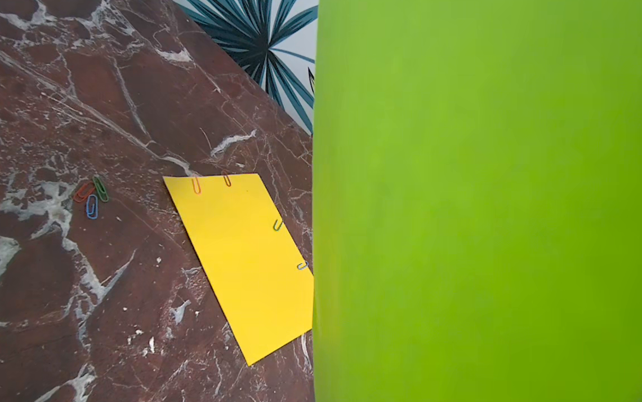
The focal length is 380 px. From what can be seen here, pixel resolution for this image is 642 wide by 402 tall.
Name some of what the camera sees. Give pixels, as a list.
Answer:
- green sheet (551,168)

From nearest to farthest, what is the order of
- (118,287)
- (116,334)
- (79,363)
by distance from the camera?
(79,363), (116,334), (118,287)

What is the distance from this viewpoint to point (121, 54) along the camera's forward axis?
49.9cm

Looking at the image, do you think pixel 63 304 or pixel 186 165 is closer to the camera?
pixel 63 304

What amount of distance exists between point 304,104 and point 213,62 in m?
0.188

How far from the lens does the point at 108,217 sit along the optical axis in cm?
35.7

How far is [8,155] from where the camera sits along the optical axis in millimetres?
327

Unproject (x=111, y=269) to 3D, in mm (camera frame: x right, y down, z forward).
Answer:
(-180, 56, 331)

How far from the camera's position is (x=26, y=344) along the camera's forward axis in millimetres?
262

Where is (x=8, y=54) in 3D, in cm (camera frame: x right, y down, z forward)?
(-30.8, -13.4, 38.5)

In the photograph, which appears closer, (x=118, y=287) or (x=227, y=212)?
(x=118, y=287)

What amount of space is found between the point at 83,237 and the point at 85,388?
119mm

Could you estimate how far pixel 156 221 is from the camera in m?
0.391

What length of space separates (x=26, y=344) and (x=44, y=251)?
70mm

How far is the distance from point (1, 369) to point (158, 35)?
1.559 ft

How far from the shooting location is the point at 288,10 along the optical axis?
683 mm

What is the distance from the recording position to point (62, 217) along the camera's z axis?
12.91 inches

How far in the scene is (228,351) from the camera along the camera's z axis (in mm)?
361
